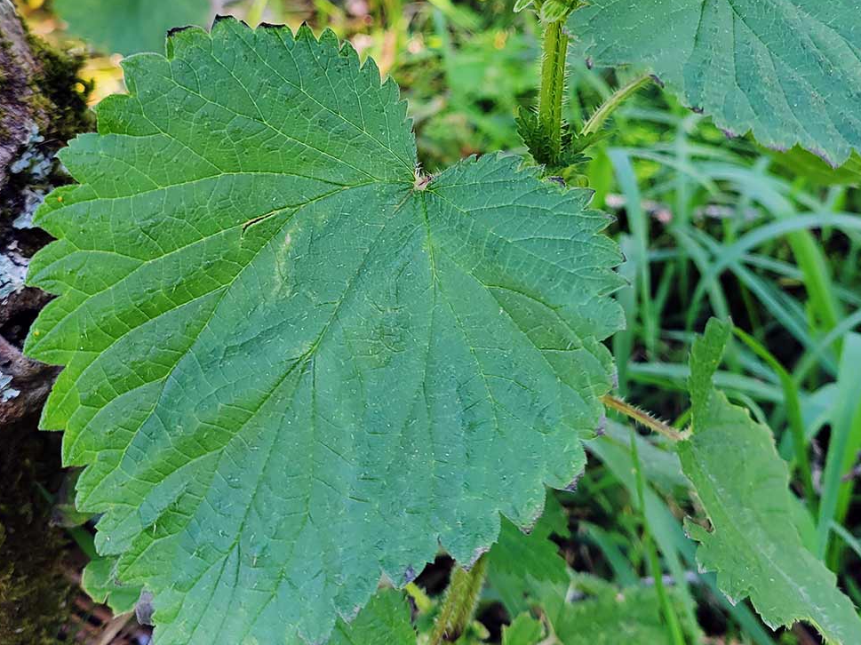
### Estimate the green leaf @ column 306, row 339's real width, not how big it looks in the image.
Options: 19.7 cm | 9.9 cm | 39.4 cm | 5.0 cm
9.9 cm

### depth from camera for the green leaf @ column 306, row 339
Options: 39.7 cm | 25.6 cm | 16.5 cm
16.5 cm

